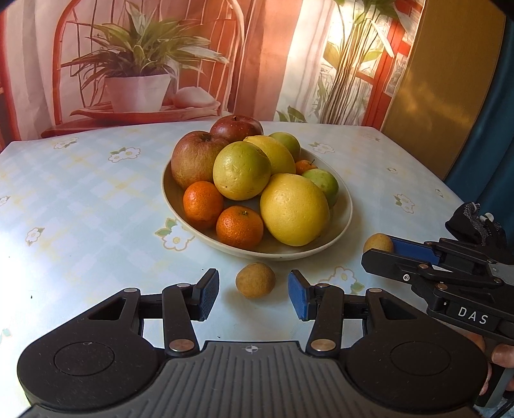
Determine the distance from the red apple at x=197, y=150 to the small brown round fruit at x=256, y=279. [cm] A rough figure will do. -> 12
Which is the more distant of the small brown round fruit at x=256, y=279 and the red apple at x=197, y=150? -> red apple
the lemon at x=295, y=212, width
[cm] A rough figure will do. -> 6
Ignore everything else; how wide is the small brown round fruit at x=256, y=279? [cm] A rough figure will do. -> 3
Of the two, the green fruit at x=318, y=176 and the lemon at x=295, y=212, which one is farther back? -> green fruit
